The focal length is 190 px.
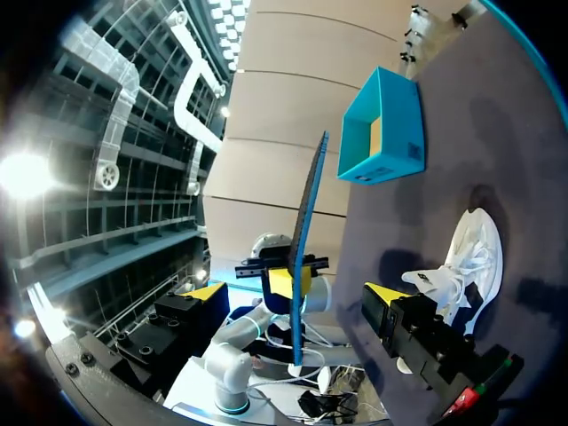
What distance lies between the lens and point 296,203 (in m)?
1.711

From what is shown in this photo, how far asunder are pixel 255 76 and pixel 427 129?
6.177 ft

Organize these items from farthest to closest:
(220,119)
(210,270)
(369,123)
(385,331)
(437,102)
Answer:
(220,119), (210,270), (369,123), (437,102), (385,331)

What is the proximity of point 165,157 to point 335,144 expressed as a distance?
531.8 cm

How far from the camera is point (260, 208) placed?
5.533ft

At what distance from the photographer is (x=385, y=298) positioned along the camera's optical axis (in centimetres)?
8.4

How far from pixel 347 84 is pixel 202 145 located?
5.630 metres

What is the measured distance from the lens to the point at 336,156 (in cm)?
184.2

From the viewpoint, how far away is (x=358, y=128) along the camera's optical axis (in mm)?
706

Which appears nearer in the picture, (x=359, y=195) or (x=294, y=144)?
(x=359, y=195)

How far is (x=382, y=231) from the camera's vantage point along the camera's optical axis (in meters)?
0.583

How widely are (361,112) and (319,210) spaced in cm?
114.9

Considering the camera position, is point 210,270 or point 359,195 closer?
point 359,195

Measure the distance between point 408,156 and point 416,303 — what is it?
1.386 ft

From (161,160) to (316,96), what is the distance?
5101mm

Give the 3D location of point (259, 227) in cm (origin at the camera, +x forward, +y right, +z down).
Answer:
(178.5, -35.8, 8.9)

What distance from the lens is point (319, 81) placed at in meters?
1.561

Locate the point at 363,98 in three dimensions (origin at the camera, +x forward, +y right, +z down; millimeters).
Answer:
(541, 240, -430)

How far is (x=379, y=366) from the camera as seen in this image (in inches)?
15.02

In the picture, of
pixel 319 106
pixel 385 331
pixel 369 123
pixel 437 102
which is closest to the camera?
pixel 385 331

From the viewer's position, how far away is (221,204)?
1.666m

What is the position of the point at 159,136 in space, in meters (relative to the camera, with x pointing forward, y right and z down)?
(3.959, -3.991, -2.393)

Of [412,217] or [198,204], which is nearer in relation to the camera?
[412,217]
